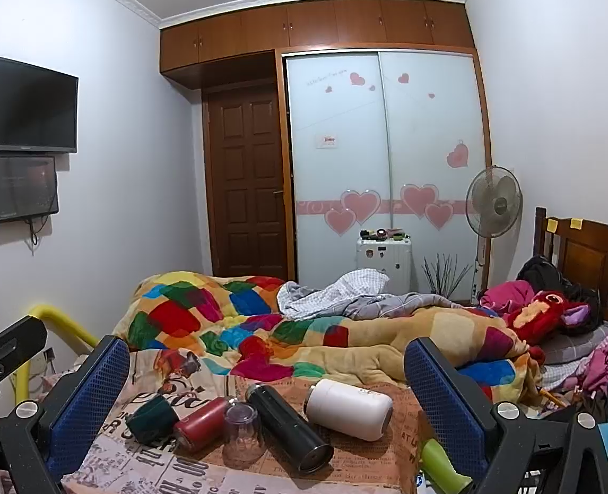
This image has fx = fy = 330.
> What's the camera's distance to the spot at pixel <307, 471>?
41.7 centimetres
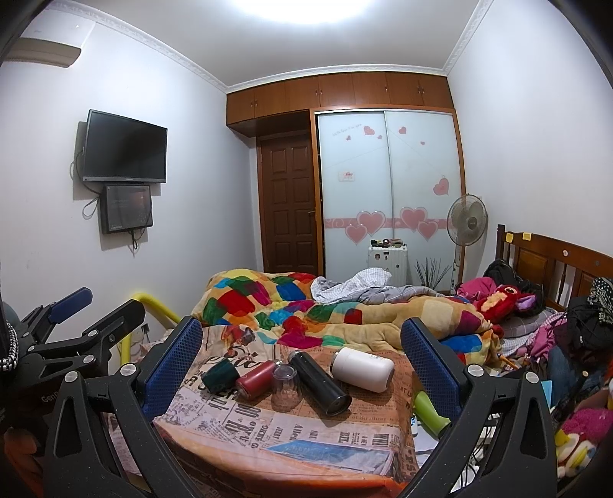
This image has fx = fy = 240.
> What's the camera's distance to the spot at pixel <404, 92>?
185.9 centimetres
